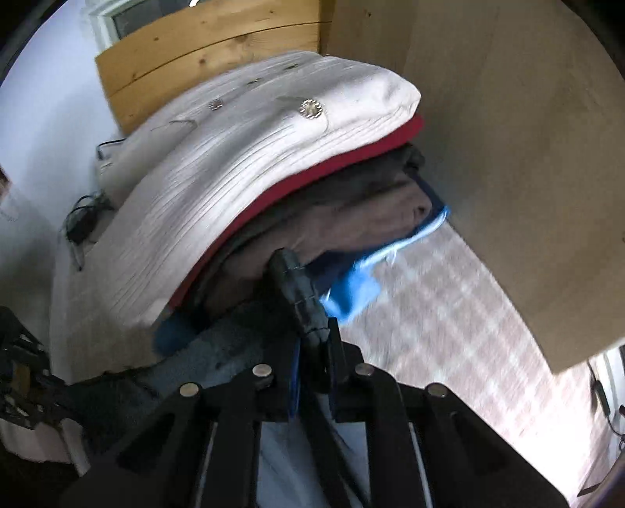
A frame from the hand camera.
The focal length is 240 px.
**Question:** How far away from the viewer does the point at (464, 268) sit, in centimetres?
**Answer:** I'd estimate 20.9 centimetres.

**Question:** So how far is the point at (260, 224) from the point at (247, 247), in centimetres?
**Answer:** They're about 1.6 centimetres apart.

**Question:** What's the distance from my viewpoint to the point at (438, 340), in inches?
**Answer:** The depth is 7.1 inches.

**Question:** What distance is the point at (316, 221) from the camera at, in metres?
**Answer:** Looks like 0.146 metres.

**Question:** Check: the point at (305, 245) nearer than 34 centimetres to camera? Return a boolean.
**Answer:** True

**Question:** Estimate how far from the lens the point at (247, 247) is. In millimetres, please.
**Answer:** Close to 138 millimetres.

